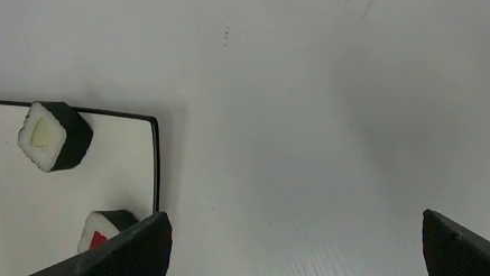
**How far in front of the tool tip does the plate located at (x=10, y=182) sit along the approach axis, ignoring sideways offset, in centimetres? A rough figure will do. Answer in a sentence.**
Projected onto the approach axis, the distance from the fingertips to the plate located at (x=10, y=182) comes to 14 cm.

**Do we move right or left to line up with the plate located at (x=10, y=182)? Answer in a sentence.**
Measured against the claw, the plate located at (x=10, y=182) lies left.

